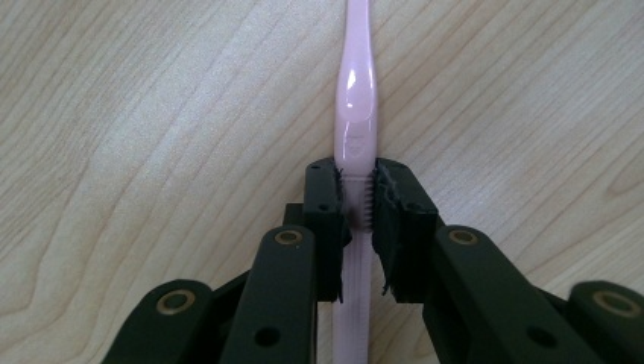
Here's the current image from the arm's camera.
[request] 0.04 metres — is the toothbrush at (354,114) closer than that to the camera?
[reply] Nope
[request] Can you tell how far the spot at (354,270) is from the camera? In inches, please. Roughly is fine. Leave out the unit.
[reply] 4
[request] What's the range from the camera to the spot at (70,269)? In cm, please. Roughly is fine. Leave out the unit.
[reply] 11
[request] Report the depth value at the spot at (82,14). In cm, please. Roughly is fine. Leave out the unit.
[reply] 9
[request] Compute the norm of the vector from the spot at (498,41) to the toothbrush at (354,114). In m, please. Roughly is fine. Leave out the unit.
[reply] 0.05
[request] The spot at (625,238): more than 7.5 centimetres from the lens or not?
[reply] Yep
